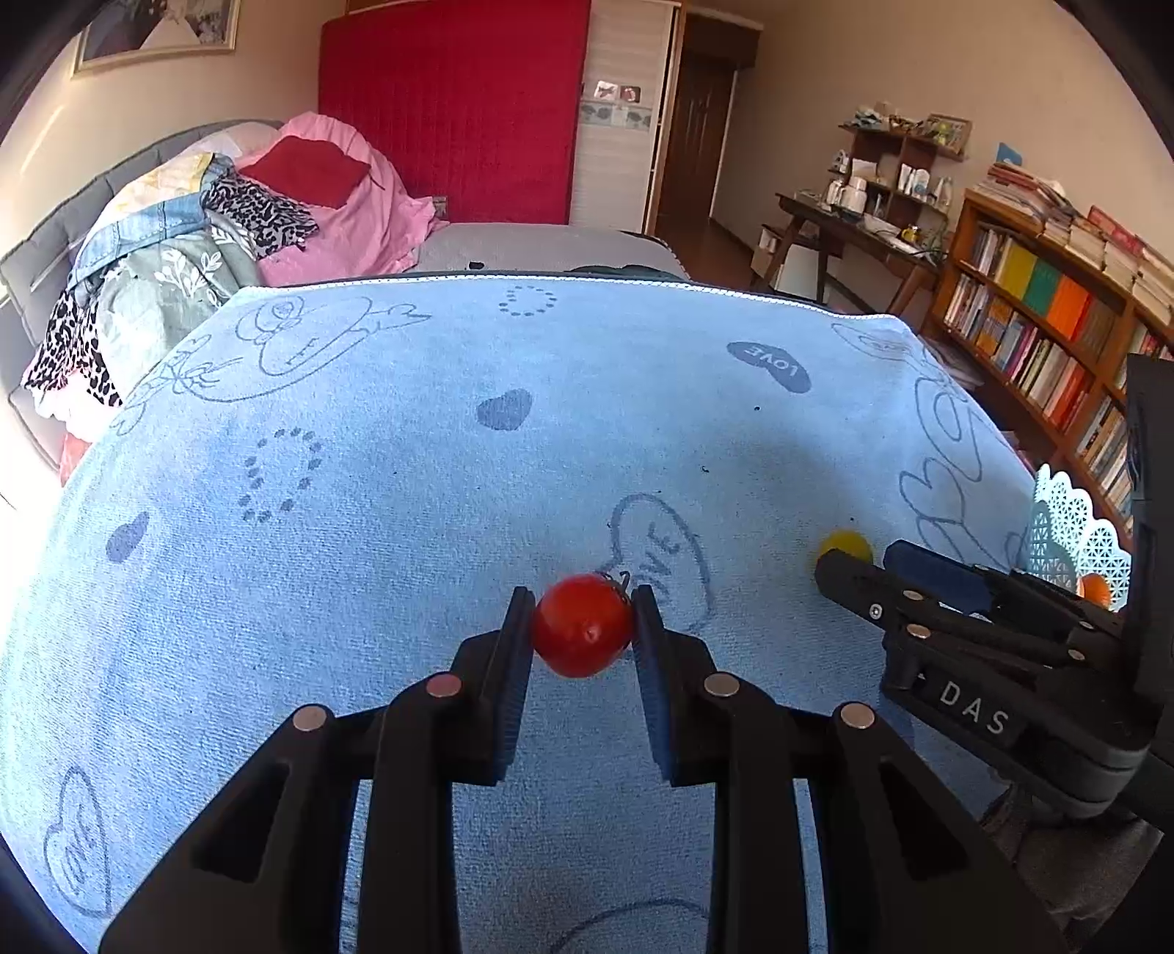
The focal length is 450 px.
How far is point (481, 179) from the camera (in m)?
2.298
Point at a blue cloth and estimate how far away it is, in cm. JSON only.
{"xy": [328, 492], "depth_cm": 19.1}
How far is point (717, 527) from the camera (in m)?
0.207
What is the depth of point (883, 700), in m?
0.145
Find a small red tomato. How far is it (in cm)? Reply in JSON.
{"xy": [580, 630], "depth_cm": 10.6}
